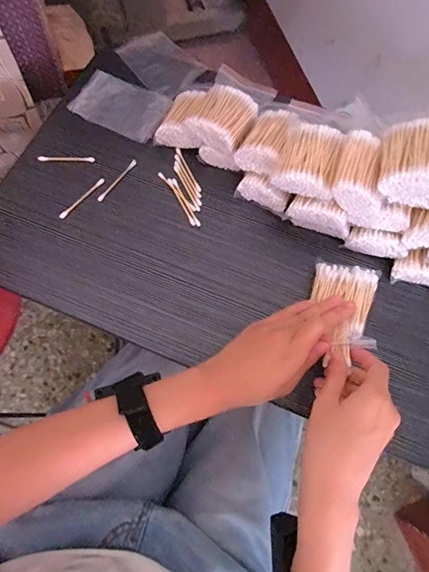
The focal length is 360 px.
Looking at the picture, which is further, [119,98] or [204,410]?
[119,98]

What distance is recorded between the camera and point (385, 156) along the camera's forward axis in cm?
34.3

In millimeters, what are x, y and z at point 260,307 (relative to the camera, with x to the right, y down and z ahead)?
(52, 25, 402)

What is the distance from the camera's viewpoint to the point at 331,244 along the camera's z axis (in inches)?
16.51

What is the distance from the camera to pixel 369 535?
30.03 inches

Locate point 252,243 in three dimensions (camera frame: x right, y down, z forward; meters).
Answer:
(0.046, -0.051, 0.431)

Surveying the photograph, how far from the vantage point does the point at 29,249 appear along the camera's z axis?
413 millimetres

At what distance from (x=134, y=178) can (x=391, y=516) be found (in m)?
0.853

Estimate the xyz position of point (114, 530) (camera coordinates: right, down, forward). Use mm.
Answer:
(-105, 258, 375)

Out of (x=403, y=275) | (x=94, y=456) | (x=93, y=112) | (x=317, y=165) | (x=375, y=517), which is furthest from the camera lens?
(x=375, y=517)

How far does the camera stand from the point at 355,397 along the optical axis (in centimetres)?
29.1

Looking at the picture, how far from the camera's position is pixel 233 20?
1213 mm

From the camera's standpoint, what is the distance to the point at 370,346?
1.148 ft

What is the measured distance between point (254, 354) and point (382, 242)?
0.193m

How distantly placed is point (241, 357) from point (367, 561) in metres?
0.695

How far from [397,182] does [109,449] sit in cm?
34.8

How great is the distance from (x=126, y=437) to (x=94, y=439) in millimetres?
27

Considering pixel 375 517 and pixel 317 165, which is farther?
pixel 375 517

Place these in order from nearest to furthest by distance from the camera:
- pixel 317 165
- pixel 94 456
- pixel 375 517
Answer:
pixel 94 456, pixel 317 165, pixel 375 517

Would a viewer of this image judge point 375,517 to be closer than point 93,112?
No

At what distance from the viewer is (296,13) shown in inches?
35.50

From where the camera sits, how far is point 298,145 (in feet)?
1.212

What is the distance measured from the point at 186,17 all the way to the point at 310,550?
1.496 m
